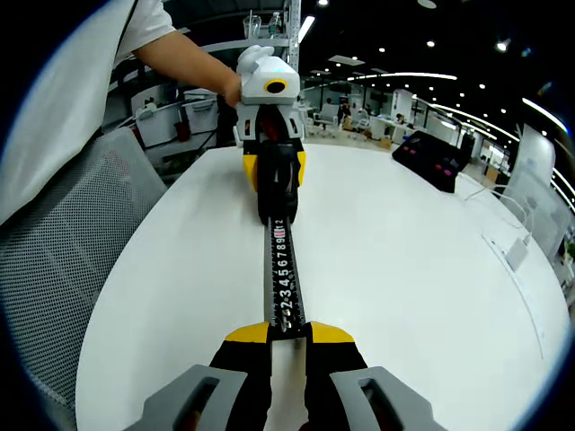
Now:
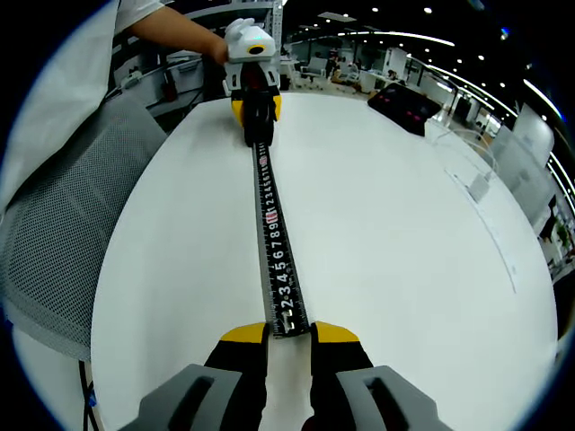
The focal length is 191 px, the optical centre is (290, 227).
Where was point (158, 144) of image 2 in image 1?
[156, 196]
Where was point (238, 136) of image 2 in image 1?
[251, 202]
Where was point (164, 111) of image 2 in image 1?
[177, 152]
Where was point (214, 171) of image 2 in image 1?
[217, 256]
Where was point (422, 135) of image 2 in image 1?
[452, 191]
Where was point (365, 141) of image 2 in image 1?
[402, 210]
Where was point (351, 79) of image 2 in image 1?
[362, 126]
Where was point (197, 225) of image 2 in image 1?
[193, 347]
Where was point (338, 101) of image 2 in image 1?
[361, 155]
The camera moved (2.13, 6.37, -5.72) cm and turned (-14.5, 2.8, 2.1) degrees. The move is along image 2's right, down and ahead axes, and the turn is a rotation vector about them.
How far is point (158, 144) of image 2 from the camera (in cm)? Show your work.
In image 1: (156, 196)
Lens distortion: too large to triangulate
Depth: about 30.1 cm
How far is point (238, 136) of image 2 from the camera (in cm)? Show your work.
In image 1: (251, 202)
Lens distortion: too large to triangulate
Depth: about 30.4 cm
